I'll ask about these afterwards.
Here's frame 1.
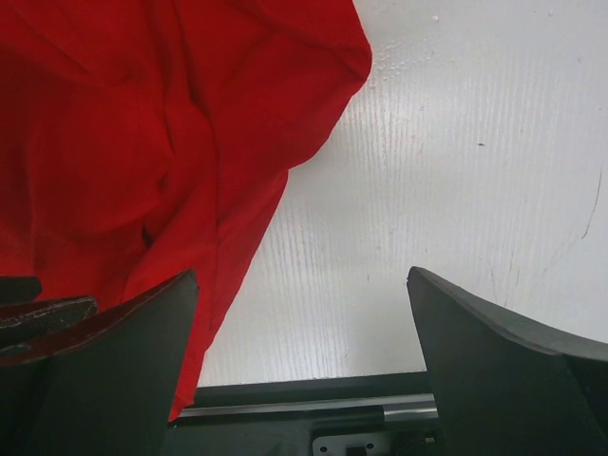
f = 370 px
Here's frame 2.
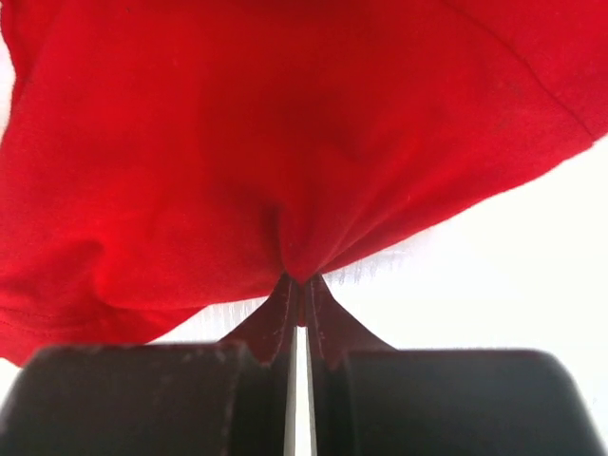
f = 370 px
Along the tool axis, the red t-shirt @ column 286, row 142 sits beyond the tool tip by 2cm.
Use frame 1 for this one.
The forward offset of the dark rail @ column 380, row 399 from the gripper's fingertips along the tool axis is 1cm.
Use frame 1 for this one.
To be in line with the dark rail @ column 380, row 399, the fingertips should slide 7cm right.
